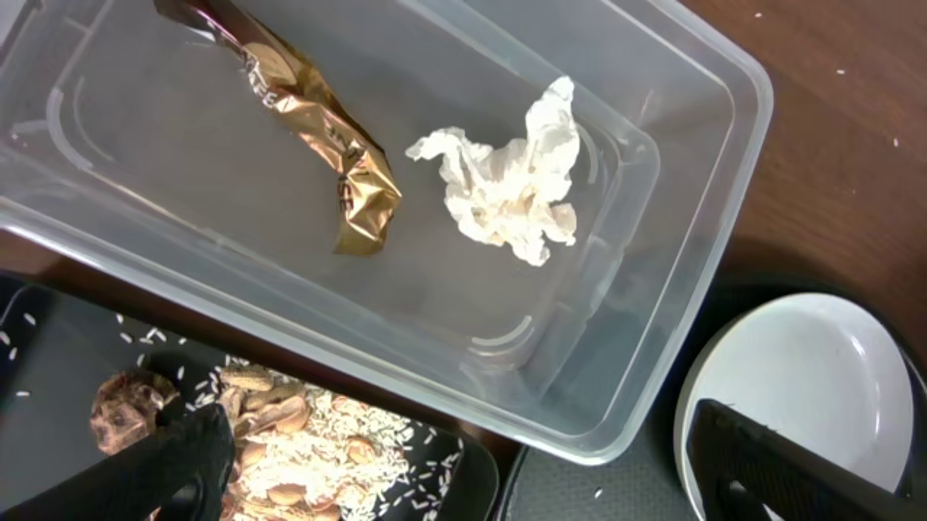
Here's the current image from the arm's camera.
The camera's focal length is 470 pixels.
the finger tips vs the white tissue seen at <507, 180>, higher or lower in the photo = lower
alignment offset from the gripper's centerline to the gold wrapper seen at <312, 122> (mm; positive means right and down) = -75, -32
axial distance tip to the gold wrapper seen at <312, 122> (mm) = 168
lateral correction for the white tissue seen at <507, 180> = right
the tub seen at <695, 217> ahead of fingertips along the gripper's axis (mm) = 128
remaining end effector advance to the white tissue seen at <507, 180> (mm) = 163
